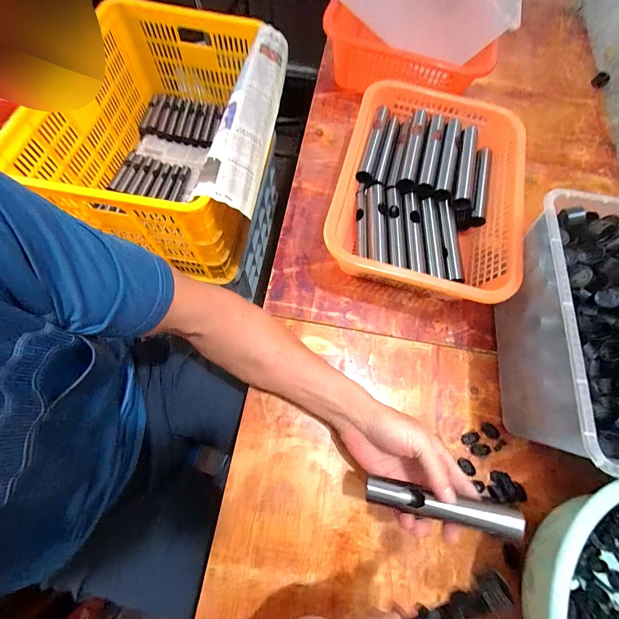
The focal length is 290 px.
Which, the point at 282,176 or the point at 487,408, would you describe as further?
the point at 282,176

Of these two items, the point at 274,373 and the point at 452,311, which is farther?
the point at 452,311

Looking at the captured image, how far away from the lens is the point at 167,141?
0.893 metres

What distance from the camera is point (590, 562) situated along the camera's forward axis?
328 mm

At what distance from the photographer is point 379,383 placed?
0.394m

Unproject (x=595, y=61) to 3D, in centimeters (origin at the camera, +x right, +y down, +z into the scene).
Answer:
(61.7, -53.5, 62.4)

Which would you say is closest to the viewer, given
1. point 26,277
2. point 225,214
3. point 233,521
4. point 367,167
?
point 26,277

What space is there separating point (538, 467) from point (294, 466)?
0.312 m

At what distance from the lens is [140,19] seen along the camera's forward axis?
769mm

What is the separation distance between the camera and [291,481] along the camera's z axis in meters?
0.350

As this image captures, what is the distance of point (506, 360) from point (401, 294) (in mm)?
166

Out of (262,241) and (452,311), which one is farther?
(262,241)

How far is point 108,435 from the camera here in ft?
1.173

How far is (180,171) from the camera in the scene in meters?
0.832

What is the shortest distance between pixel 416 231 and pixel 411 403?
0.243 metres

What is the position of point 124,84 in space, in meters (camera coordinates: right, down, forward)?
(-0.511, -0.622, 0.799)

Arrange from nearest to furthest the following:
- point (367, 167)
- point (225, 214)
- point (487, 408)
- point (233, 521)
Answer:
point (233, 521) → point (487, 408) → point (367, 167) → point (225, 214)

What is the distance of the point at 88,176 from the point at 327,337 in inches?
30.60

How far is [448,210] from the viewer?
1.418 feet

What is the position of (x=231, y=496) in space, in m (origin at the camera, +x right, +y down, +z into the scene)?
(-0.091, 0.220, 0.339)

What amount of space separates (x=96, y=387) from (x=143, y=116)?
90.8 cm

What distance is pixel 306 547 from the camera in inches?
12.86

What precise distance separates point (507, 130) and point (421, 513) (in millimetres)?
542
